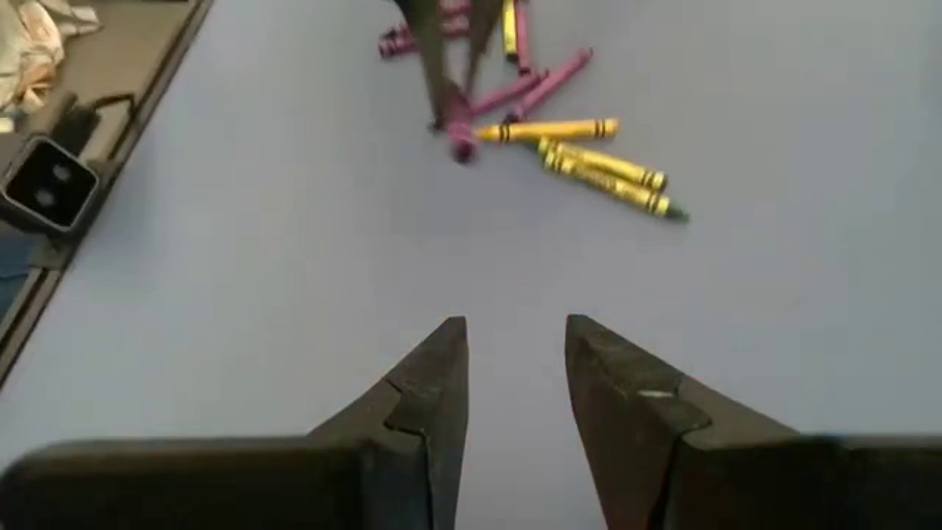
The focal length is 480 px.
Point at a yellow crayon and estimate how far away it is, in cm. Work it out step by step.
Location: (645, 177)
Edge pixels: (539, 142), (666, 183)
Apparent size = √((666 − 539)² + (183 − 142)²) = 133 px
Real size ≈ 8.0 cm
Depth = focal length × real size / apparent size = 480 × 8.0 / 133 = 28.9 cm
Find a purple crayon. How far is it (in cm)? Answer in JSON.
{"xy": [564, 72], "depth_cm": 32.5}
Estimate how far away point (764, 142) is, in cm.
29.7
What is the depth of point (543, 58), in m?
0.341
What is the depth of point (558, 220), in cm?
28.2
